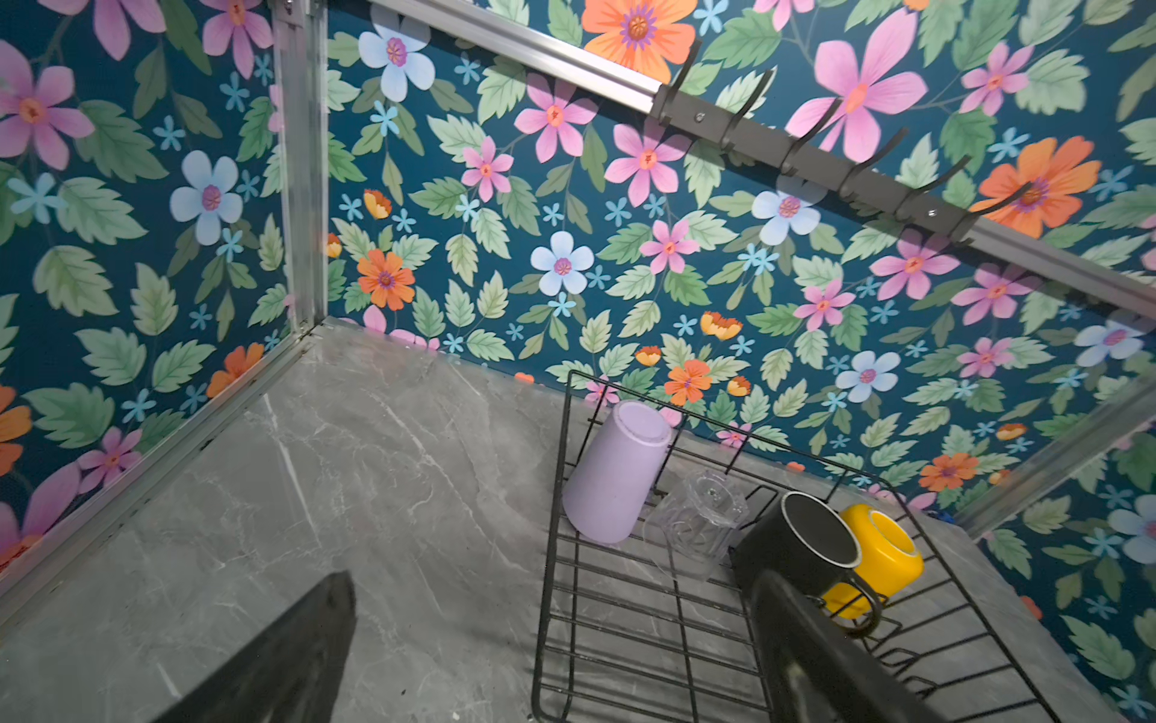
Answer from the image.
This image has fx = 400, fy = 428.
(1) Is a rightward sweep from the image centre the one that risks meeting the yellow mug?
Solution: yes
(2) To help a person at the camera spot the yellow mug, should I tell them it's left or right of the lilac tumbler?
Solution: right
